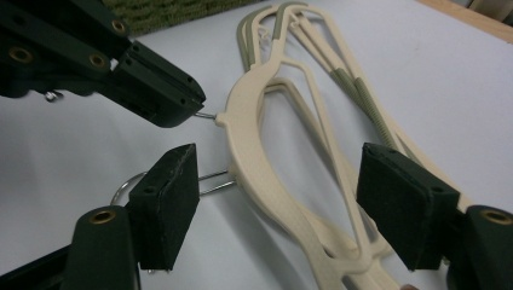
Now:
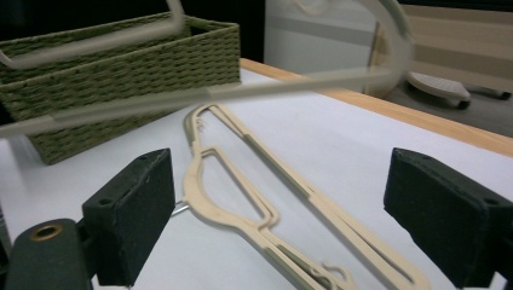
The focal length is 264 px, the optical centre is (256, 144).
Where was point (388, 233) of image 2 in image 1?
out of view
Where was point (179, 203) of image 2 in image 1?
[224, 174]
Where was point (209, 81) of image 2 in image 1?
out of view
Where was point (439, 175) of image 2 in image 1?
on the gripper
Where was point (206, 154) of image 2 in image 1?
[271, 89]
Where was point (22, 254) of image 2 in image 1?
on the gripper
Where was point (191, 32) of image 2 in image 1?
out of view
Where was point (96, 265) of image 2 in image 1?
on the gripper
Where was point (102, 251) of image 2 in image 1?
on the gripper
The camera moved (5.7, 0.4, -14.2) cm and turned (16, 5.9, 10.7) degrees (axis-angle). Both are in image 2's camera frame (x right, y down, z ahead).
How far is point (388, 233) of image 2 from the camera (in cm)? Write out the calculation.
Match in image 1: out of view, so can't triangulate
Depth by eye ~ 26.3 cm
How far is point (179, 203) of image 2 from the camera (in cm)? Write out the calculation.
Match in image 1: (224, 174)
Lens distortion: small
Without the rotation = (224, 174) rotated by (-16, -5.9, -10.7) degrees = (206, 263)
Parallax in y = 263 - 203 = 60 px
Pixels from centre = 263 - 144 = 119 px
Depth = (focal length * move down - pixels from centre * move ahead) / parallax = (264 * 0.4 - 119 * (-14.2)) / 60 = (105.6 - (-1689.8)) / 60 = 1795.4 / 60 = 29.9 cm
